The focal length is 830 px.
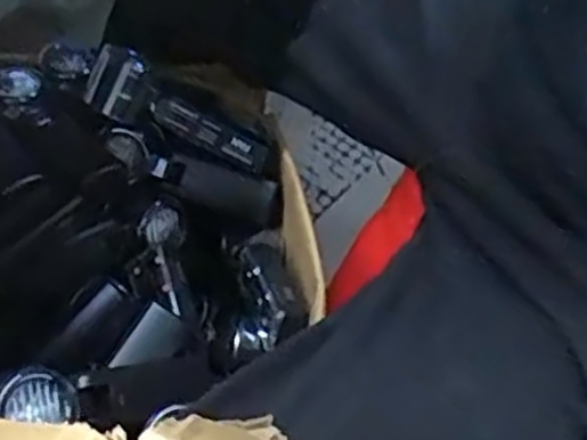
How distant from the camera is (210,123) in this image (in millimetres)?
695

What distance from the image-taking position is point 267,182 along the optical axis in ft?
2.26

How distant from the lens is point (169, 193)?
2.293 feet

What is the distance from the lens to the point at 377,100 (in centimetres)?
58.5

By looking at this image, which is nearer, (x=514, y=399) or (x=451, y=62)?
(x=514, y=399)

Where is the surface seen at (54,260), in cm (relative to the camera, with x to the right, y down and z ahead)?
(-18.3, 3.1, 62.4)

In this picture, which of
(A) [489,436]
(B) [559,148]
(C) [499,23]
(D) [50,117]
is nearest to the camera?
(A) [489,436]

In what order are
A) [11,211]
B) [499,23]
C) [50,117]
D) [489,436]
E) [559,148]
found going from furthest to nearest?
[50,117] > [11,211] > [499,23] > [559,148] > [489,436]

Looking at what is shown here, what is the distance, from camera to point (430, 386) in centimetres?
45.8

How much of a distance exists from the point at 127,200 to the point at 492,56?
314 millimetres

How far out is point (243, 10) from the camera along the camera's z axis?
2.588 ft

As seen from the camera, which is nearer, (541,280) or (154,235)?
(541,280)

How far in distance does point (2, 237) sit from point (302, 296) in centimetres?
23.4

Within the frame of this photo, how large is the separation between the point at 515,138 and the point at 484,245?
0.07m

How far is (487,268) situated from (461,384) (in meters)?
0.08

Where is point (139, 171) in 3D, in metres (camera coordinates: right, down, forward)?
(-0.129, -0.041, 0.685)

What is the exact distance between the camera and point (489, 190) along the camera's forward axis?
0.52m

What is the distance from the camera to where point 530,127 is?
1.654 ft

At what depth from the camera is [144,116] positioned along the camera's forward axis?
67.6 centimetres

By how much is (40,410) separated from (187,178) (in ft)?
0.85

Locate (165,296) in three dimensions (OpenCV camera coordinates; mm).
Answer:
(-102, 61, 658)

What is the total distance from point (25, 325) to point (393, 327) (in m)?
0.28

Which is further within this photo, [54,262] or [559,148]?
[54,262]
